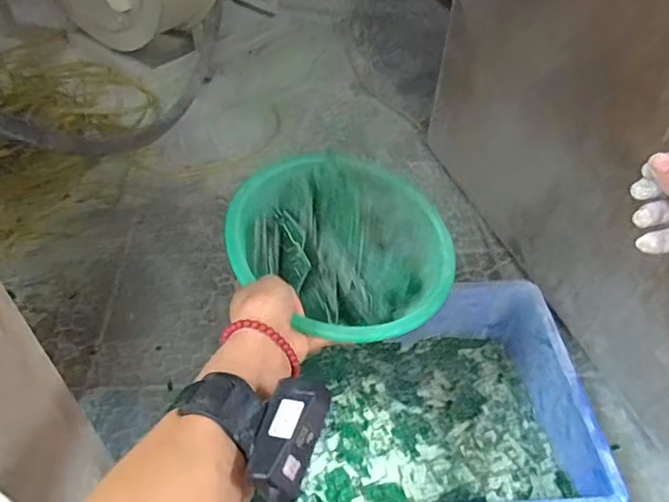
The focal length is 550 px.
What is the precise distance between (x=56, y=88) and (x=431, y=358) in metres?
1.286

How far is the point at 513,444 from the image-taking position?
794 mm

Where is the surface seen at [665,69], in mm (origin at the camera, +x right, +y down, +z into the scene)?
(421, -231, 697)

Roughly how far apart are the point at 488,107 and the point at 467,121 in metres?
0.076

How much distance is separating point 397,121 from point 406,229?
3.310 ft

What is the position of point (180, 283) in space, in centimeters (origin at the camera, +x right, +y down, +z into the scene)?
(-30.3, 6.4, 107.4)

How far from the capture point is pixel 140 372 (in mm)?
944

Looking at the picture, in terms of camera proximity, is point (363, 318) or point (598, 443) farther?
point (598, 443)

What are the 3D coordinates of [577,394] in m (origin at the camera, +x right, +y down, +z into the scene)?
(0.332, 0.195, 0.747)

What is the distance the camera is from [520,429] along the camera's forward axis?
81.2 centimetres

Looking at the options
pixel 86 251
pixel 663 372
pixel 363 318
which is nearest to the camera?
pixel 363 318

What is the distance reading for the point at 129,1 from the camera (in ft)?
4.439

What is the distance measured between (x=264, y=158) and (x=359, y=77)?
50.2cm

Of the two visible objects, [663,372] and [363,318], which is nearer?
[363,318]

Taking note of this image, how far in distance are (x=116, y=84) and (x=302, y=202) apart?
1304 millimetres

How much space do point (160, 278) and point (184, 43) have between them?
898 millimetres

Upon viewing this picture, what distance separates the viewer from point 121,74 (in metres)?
1.590

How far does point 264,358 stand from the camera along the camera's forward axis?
38.6 centimetres

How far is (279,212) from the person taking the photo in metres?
0.547

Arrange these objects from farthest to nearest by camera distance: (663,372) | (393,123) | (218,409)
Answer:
1. (393,123)
2. (663,372)
3. (218,409)

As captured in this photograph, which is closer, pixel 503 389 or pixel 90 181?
pixel 503 389

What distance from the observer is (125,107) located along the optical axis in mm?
1502

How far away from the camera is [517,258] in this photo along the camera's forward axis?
43.23 inches
